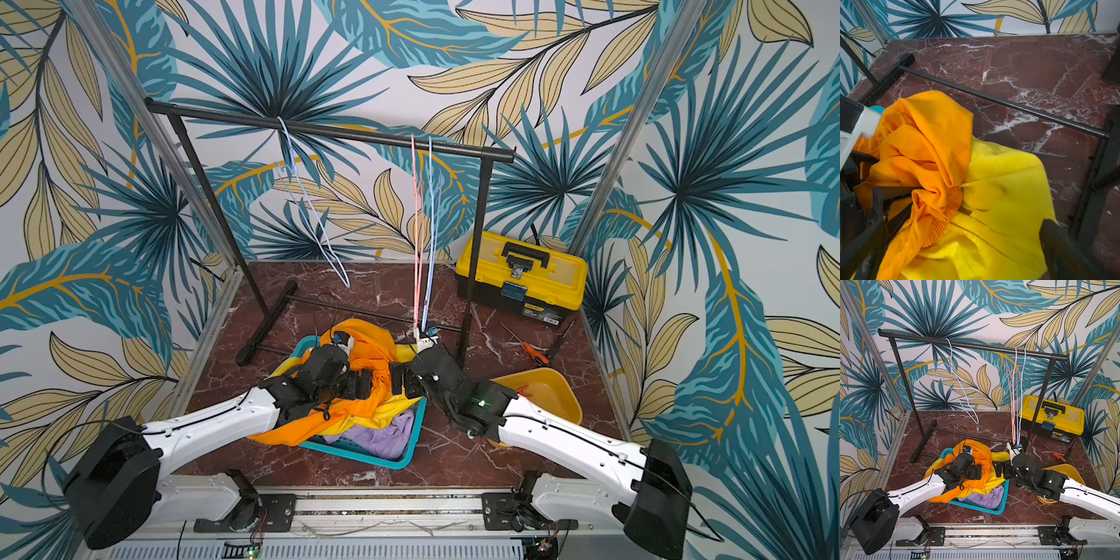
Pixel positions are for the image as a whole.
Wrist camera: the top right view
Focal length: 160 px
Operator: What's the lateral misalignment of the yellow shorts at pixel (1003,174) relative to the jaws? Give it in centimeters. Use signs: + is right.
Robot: 5.1
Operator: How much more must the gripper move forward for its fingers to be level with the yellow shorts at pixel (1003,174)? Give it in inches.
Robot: 3.8
